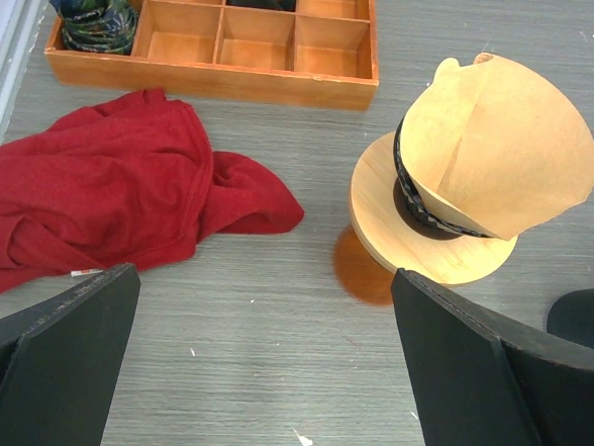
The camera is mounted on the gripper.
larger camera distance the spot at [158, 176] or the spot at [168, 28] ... the spot at [168, 28]
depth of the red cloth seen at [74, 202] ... 0.354 m
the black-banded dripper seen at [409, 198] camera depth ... 0.253 m
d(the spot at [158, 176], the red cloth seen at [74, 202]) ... 0.074 m
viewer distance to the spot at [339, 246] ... 0.433 m
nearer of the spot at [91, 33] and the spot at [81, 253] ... the spot at [81, 253]
